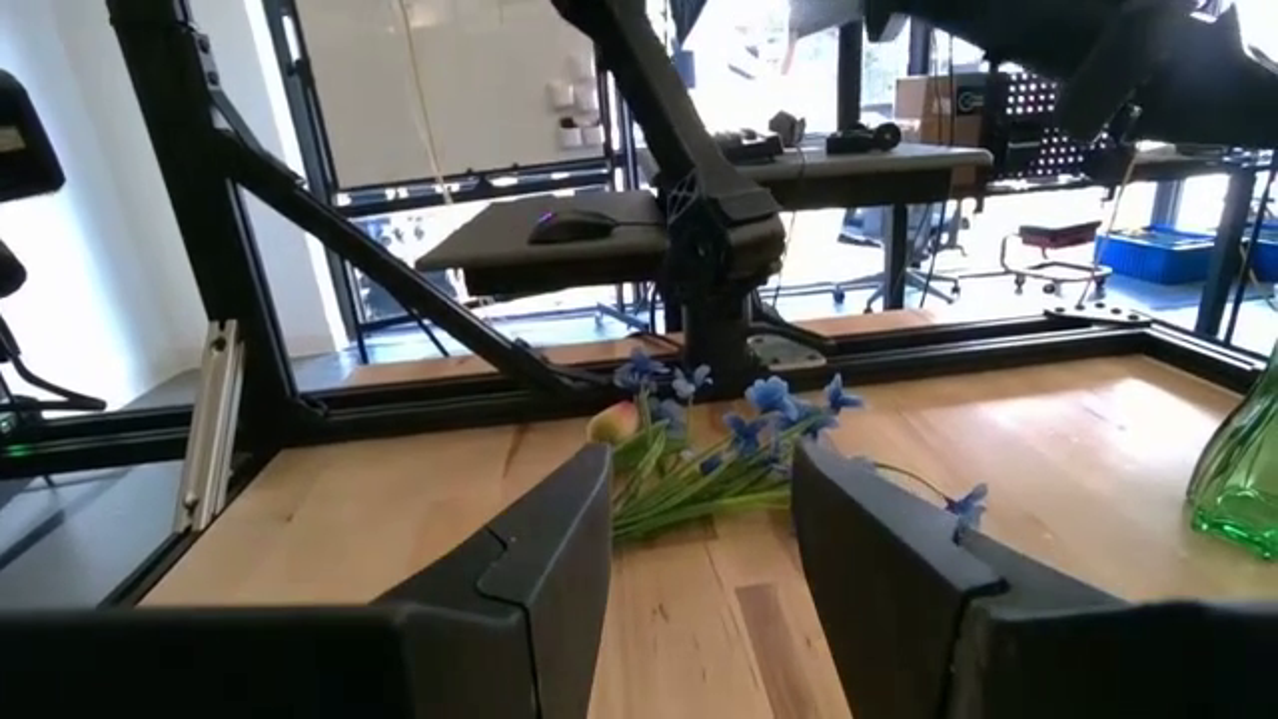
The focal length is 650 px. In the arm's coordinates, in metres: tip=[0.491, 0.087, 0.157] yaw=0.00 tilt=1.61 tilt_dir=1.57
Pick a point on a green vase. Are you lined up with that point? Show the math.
Green vase: pixel (1231, 498)
Going straight down, the gripper lands: below the image
Offset right in the image ≈ 0.275 m
Offset up in the image ≈ 0.193 m
Image right, in the arm's axes = (cos(yaw), sin(yaw)) = (cos(0.00), sin(0.00)) = (1.000, 0.000)
Image up, in the arm's axes = (-sin(yaw), cos(yaw)) = (0.000, 1.000)
Move = offset right × image right + offset up × image up = 0.275 × (1.000, 0.000) + 0.193 × (0.000, 1.000) = (0.275, 0.193) m
New position = tip + move = (0.491, 0.087) + (0.275, 0.193) = (0.766, 0.280) m
Length of the move = √(0.275² + 0.193²) = 0.336 m
Lined up (within 0.02 m)? 0.336 ≥ 0.02, so no
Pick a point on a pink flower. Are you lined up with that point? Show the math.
Pink flower: pixel (614, 426)
Going straight down, the gripper lands: below the image
Offset right in the image ≈ -0.047 m
Offset up in the image ≈ 0.306 m
Image right, in the arm's axes = (cos(yaw), sin(yaw)) = (cos(0.00), sin(0.00)) = (1.000, 0.000)
Image up, in the arm's axes = (-sin(yaw), cos(yaw)) = (0.000, 1.000)
Move = offset right × image right + offset up × image up = -0.047 × (1.000, 0.000) + 0.306 × (0.000, 1.000) = (-0.047, 0.306) m
New position = tip + move = (0.491, 0.087) + (-0.047, 0.306) = (0.444, 0.393) m
Length of the move = √((-0.047)² + 0.306²) = 0.310 m
Lined up (within 0.02 m)? 0.310 ≥ 0.02, so no
